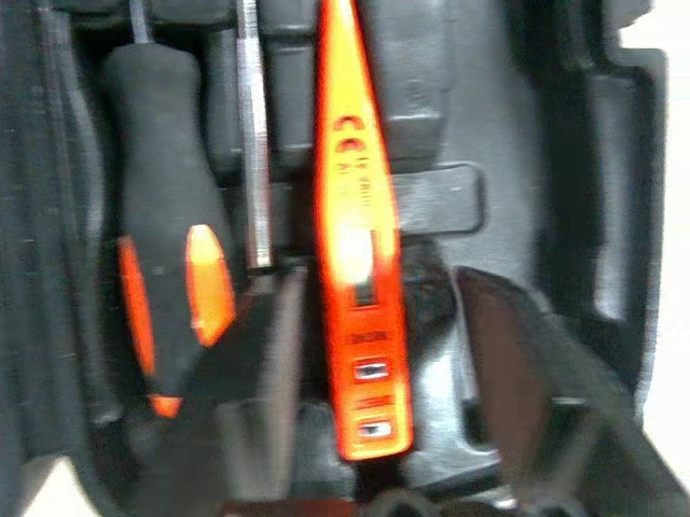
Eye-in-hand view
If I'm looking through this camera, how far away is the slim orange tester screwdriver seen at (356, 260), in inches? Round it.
Around 4in.
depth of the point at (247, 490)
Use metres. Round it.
Its depth is about 0.06m.
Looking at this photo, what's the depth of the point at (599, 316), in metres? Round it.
Maybe 0.12m.
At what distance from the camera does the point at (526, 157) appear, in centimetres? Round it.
About 12cm.
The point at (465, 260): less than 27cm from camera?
yes
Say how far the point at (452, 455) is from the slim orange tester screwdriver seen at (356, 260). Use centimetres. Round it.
Approximately 6cm.
